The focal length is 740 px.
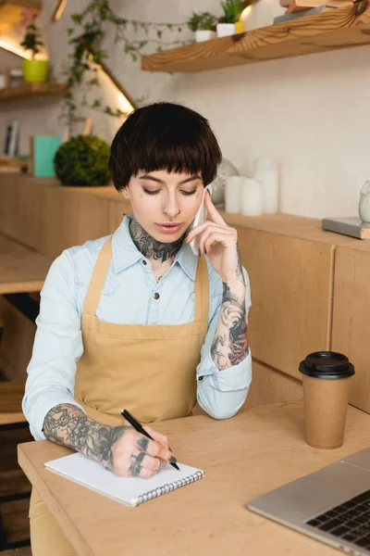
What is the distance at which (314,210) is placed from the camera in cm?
245

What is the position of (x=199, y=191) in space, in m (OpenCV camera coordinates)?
(0.03, -0.19, 1.66)

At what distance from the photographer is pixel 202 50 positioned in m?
2.60

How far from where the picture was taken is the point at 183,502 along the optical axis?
3.81 feet

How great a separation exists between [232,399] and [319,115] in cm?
114

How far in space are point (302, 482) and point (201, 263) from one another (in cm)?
71

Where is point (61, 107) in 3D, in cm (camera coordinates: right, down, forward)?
(-79, -109, 477)

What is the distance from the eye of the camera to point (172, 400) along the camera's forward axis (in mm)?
1787

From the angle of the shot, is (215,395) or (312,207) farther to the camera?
(312,207)

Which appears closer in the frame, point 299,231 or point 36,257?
point 299,231

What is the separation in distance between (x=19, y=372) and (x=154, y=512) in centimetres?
353

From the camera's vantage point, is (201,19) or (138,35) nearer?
(201,19)

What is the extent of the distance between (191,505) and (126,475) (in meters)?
0.14

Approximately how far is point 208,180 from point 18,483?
200 cm

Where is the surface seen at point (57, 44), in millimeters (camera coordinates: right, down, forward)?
(-824, -1513, 4809)

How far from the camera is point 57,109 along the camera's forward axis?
486cm

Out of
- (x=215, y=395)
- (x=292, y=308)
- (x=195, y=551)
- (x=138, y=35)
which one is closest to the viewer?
(x=195, y=551)

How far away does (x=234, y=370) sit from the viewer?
1.63 m

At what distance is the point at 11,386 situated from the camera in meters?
2.96

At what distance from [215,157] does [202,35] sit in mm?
1164

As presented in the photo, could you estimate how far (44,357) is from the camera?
1.58 m

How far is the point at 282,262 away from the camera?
6.64 ft

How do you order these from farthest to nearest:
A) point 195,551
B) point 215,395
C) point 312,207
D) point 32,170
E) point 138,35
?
point 32,170 → point 138,35 → point 312,207 → point 215,395 → point 195,551
